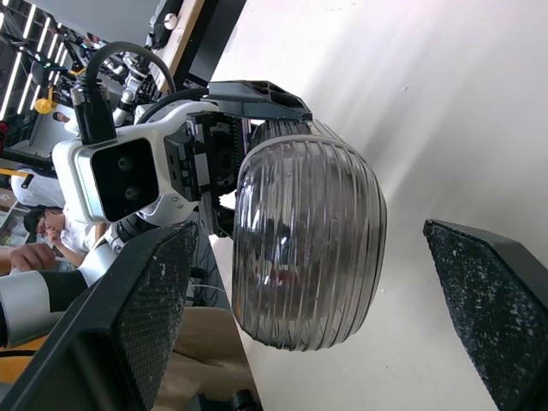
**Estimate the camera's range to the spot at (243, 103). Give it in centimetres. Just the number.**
16

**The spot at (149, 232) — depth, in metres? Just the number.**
0.08

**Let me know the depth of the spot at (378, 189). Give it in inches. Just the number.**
4

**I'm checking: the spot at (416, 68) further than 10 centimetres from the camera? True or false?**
True.

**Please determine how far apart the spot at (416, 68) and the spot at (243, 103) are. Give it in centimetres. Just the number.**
15

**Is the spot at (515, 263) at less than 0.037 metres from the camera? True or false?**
False.

